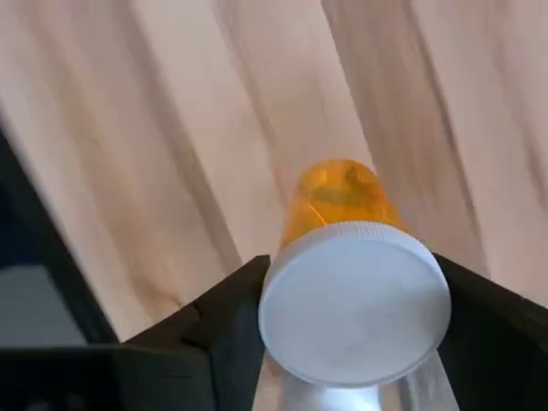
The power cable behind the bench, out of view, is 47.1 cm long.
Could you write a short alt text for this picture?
A robot gripper holds an orange bottle with a white lid above a wood-grain surface.
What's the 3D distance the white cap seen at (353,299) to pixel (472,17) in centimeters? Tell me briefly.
The 3D distance between the white cap seen at (353,299) and pixel (472,17) comes to 16.0 centimetres.
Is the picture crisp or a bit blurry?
A bit blurry and soft.
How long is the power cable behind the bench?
The power cable is 47.1 cm long.
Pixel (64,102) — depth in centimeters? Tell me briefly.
Pixel (64,102) lies at roughly 20.7 centimetres from the camera.
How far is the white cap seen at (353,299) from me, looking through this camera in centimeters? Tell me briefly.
The range from the camera to the white cap seen at (353,299) is 7.8 centimetres.
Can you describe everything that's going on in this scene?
Dark gripper fingers reach in from both sides around a translucent orange container with a round white lid. Behind it is a pale surface with a wood-grain pattern running diagonally. A dark edge with a greyish patch shows at the left.
